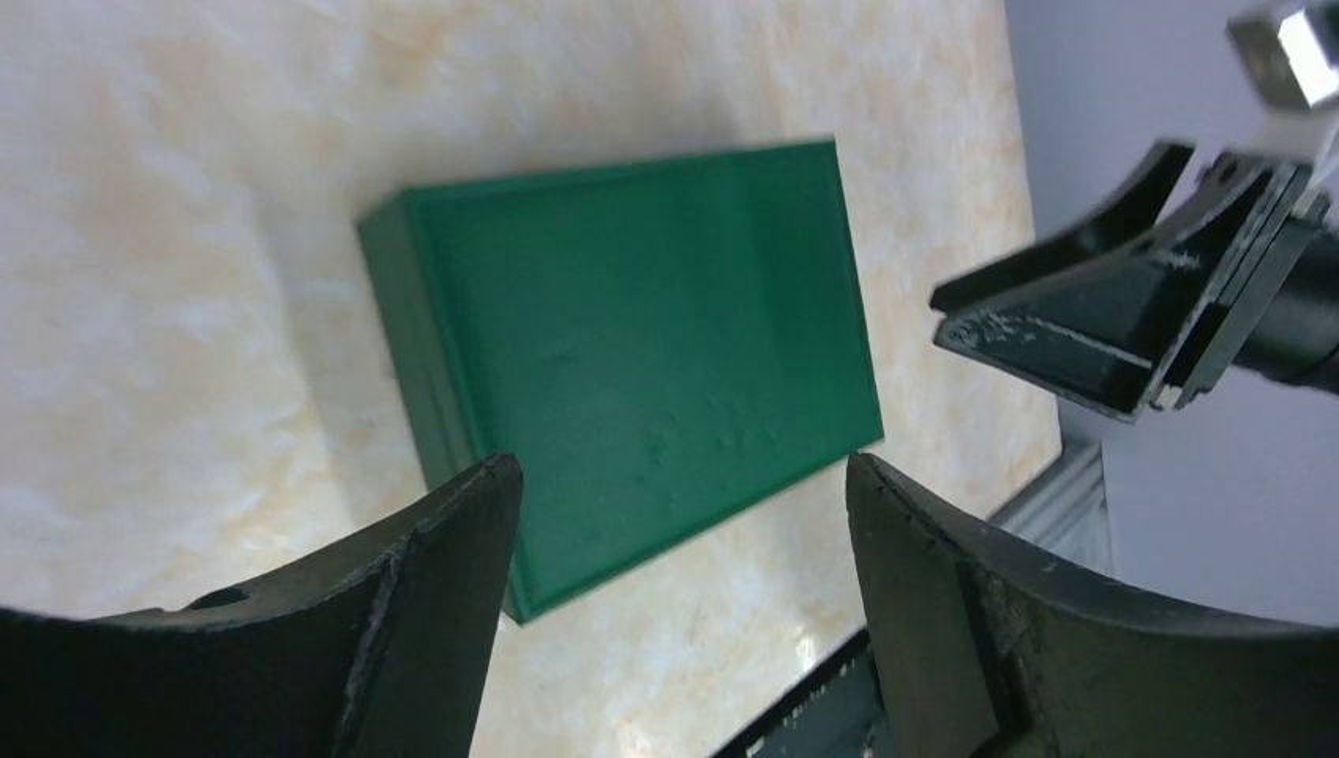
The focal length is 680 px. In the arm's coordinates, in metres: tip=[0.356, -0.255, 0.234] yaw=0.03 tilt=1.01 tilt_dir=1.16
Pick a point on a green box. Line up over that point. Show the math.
Green box: pixel (621, 300)
Where the gripper would land: (488, 430)
Gap right in the image ≈ 0.056 m
Gap up in the image ≈ 0.051 m
Image right, in the arm's axes = (cos(yaw), sin(yaw)) = (cos(0.03), sin(0.03)) = (1.000, 0.030)
Image up, in the arm's axes = (-sin(yaw), cos(yaw)) = (-0.030, 1.000)
Move = gap right × image right + gap up × image up = 0.056 × (1.000, 0.030) + 0.051 × (-0.030, 1.000) = (0.054, 0.053) m
Target = tip + move = (0.356, -0.255) + (0.054, 0.053) = (0.410, -0.202) m
Length of the move = √(0.054² + 0.053²) = 0.076 m
Lined up before moving (within 0.02 m)? 0.076 ≥ 0.02, so no
